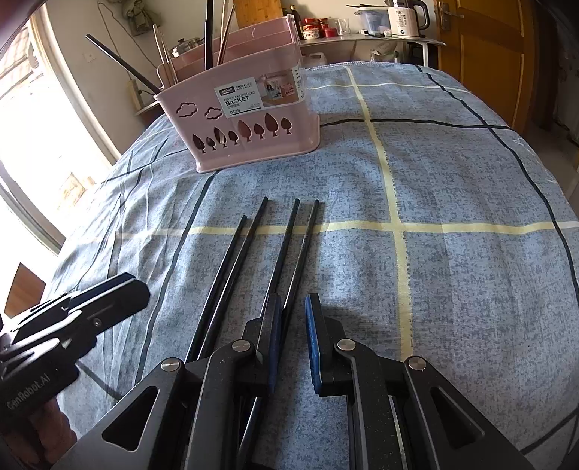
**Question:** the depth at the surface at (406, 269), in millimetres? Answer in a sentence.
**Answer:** The estimated depth of the surface at (406, 269) from the camera is 122 millimetres.

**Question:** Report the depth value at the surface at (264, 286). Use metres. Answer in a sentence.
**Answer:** Looking through the camera, the surface at (264, 286) is about 0.14 metres away.

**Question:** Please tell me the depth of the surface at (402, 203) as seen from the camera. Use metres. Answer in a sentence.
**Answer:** Along the camera's viewing axis, the surface at (402, 203) is 0.15 metres out.

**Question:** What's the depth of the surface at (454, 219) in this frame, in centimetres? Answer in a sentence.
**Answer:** Relative to the camera, the surface at (454, 219) sits at a depth of 13 centimetres.

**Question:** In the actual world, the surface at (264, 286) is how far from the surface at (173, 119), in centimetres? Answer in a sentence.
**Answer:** A string stretched from the surface at (264, 286) to the surface at (173, 119) would measure 20 centimetres.

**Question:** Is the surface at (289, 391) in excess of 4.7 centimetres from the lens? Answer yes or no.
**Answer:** Yes.

